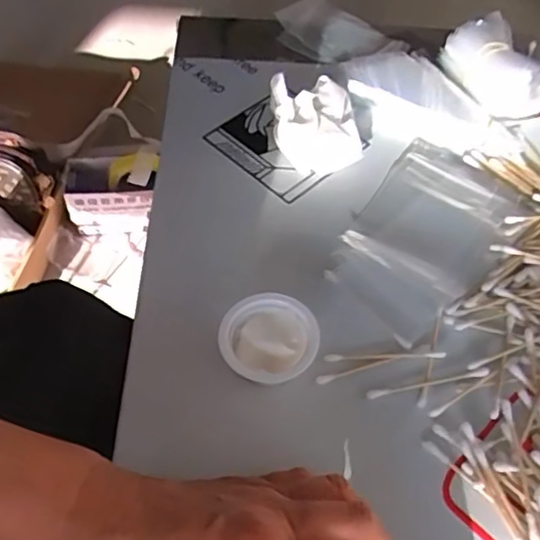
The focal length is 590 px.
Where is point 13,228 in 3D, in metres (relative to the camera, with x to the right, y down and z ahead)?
(-0.360, -0.058, 0.838)

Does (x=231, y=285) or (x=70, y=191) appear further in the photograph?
(x=70, y=191)

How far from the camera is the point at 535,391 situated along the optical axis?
13.28 inches

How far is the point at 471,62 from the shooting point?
1.506 ft

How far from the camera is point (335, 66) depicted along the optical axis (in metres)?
0.491

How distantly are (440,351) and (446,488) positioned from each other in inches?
3.11

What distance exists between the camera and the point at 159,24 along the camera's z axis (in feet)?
4.108

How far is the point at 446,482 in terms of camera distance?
313 mm

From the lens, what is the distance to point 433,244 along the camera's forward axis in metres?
0.391

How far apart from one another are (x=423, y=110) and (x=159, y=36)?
928 millimetres

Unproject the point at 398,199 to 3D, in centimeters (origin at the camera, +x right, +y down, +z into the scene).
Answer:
(9.1, -5.0, 41.5)

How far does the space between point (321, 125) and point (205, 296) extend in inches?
6.12

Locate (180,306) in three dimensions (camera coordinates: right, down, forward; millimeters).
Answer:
(-57, 24, 378)

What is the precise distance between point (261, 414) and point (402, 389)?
3.27 inches

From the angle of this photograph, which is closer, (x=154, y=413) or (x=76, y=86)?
(x=154, y=413)

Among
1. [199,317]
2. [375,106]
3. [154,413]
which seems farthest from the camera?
[375,106]

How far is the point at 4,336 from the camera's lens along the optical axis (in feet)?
1.144

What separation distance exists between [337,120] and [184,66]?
0.484 ft

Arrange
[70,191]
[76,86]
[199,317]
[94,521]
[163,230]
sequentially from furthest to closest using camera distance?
1. [76,86]
2. [70,191]
3. [163,230]
4. [199,317]
5. [94,521]

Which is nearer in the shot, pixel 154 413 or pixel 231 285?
pixel 154 413

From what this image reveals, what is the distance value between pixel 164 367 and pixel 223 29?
336mm

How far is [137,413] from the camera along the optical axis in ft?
1.101

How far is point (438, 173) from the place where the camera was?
423 mm
